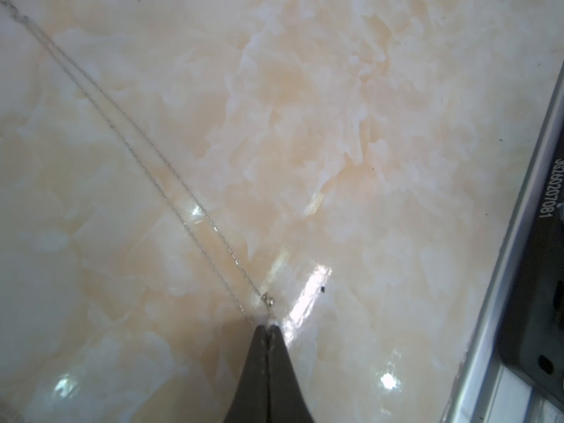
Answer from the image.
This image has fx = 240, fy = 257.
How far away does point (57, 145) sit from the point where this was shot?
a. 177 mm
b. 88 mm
b
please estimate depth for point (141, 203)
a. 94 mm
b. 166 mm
a
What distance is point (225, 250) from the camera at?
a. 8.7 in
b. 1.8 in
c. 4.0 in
c
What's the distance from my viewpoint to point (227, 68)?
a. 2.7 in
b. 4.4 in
b
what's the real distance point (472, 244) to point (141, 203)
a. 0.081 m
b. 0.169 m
b
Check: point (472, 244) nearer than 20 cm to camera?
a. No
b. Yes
b
